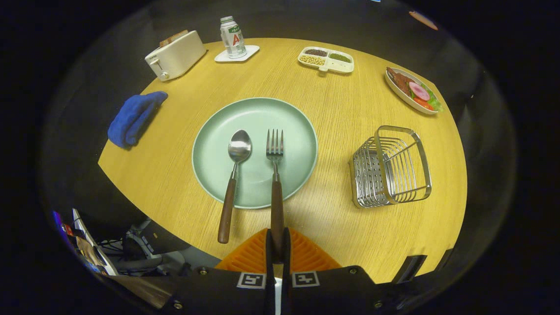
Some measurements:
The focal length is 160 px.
What's the distance from my viewpoint to the plate seen at (295,132)? Answer in a sentence. The plate seen at (295,132) is at a depth of 272 mm.
Let me know the depth of the spot at (220,124). Answer in a sentence. Along the camera's viewing axis, the spot at (220,124) is 285 mm out.
what is distance of the spot at (310,214) to the camera
Answer in a sentence. The camera's distance to the spot at (310,214) comes out to 221 mm.
